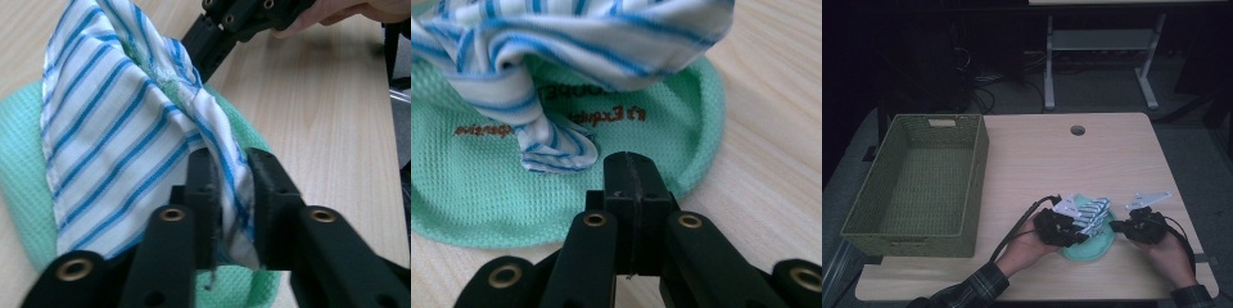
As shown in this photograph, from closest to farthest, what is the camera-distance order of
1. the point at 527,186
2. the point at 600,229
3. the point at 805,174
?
the point at 600,229 < the point at 527,186 < the point at 805,174

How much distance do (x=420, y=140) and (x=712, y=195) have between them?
0.14 metres

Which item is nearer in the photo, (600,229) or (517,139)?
(600,229)

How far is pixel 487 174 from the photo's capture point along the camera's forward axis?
0.346 feet

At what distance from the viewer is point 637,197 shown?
0.238ft

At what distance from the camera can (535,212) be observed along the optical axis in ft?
0.33

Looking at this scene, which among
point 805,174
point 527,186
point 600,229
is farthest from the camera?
point 805,174

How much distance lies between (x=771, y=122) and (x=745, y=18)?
6.6 centimetres

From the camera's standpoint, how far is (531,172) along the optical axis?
4.08 inches

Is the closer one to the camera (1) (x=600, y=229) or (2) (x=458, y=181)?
(1) (x=600, y=229)

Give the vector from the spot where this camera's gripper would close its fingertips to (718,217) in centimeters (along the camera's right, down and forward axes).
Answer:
(4.2, 1.8, 0.8)

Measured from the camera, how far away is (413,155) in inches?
4.86

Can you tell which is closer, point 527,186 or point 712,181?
point 527,186

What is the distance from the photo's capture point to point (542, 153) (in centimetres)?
9.8

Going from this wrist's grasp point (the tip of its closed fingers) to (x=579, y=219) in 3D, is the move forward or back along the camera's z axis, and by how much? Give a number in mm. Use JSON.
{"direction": "back", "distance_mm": 44}

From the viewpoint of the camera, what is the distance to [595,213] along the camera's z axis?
0.07m

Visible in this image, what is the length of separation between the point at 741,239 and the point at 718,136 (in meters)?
0.04

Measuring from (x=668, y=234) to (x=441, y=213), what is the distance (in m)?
0.10

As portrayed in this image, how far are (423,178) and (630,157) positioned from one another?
9.6cm

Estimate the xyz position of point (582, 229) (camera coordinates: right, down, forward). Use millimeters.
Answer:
(-8, 18, 65)

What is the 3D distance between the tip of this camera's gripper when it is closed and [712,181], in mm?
43

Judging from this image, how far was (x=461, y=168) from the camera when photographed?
107 millimetres

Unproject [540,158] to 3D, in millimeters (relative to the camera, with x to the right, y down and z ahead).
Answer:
(-28, 2, 100)

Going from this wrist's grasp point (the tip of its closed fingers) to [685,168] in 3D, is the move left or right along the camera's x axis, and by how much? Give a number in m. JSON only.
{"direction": "right", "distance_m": 0.024}

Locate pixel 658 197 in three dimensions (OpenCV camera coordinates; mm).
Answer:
(10, 11, 71)

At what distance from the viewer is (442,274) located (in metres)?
0.12

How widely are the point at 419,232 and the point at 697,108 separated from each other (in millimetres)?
131
